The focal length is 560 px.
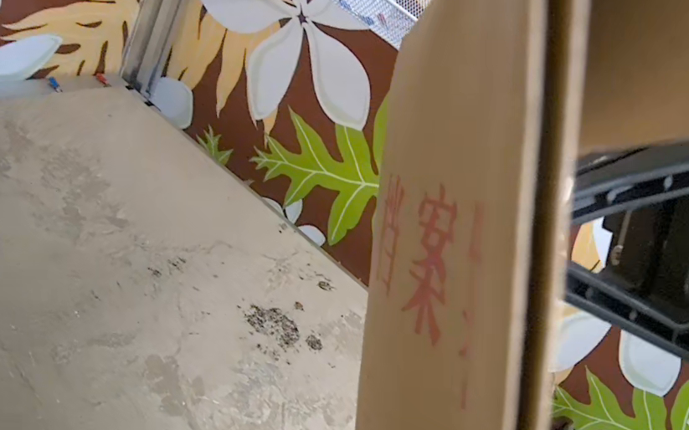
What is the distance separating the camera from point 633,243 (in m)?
0.165

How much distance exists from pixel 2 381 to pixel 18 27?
1.291 feet

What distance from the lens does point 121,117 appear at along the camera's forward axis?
2.445 feet

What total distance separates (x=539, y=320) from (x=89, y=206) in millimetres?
602

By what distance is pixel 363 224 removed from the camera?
2.595 ft

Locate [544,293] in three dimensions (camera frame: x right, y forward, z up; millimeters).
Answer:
(22, 58, -8)

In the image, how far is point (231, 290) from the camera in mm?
606

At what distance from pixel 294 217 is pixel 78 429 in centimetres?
45.3

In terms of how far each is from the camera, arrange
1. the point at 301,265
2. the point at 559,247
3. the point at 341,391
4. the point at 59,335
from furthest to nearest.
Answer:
the point at 301,265 > the point at 341,391 > the point at 59,335 > the point at 559,247

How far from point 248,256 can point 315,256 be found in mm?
93

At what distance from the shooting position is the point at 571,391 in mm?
702

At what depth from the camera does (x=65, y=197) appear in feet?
1.965

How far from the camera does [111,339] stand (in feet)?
1.628

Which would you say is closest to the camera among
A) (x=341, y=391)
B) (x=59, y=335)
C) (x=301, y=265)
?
(x=59, y=335)

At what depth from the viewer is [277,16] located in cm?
77.1

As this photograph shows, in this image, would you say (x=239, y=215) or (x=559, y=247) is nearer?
(x=559, y=247)

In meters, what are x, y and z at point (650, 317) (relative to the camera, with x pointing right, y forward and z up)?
(0.087, 0.145, -0.026)

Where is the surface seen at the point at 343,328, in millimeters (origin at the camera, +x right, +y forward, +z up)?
(2, 644, -121)

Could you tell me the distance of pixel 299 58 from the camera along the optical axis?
0.772 meters

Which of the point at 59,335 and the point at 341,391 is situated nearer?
the point at 59,335

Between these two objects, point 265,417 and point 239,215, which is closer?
point 265,417

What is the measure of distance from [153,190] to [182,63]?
0.244m

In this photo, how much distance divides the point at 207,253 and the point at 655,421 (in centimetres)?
58.3
